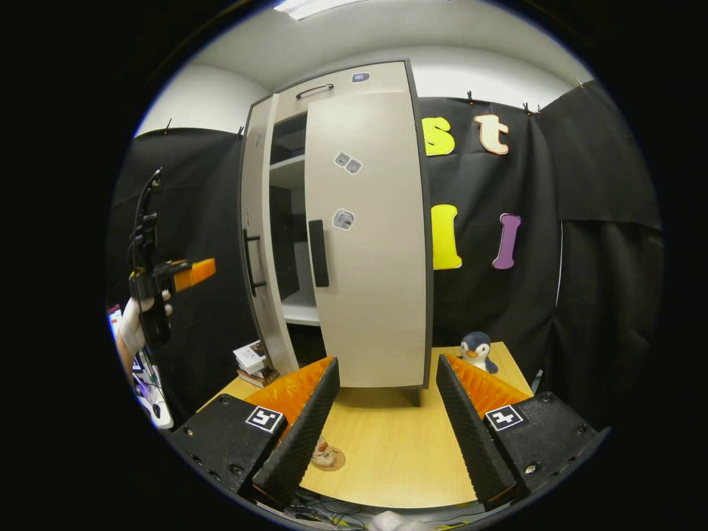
the toy penguin seen at (477, 351) depth value: 46.9 cm.
the cabinet seen at (352, 221) / the toy penguin seen at (477, 351) distance: 47.1 cm.
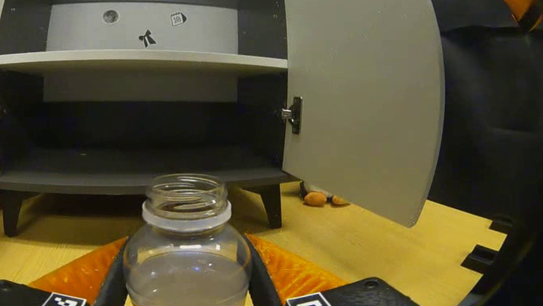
the open-necked bottle seen at (187, 283) depth value: 9.3 cm.
point (359, 179) / the open-necked bottle seen at (187, 283) distance: 25.0 cm.
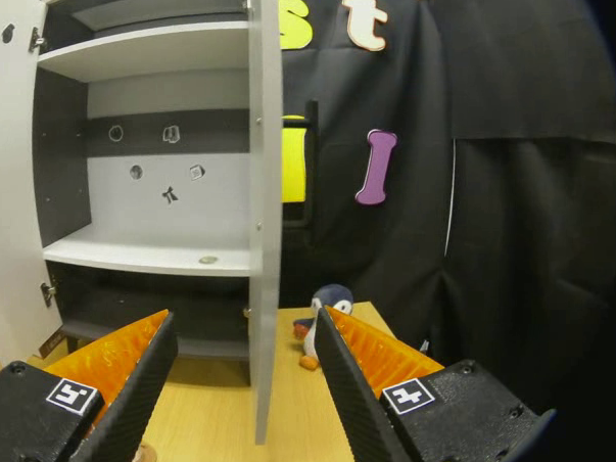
point (135, 402) depth value: 7.6 cm.
the toy penguin seen at (333, 293) / point (482, 267) distance: 69.1 cm.
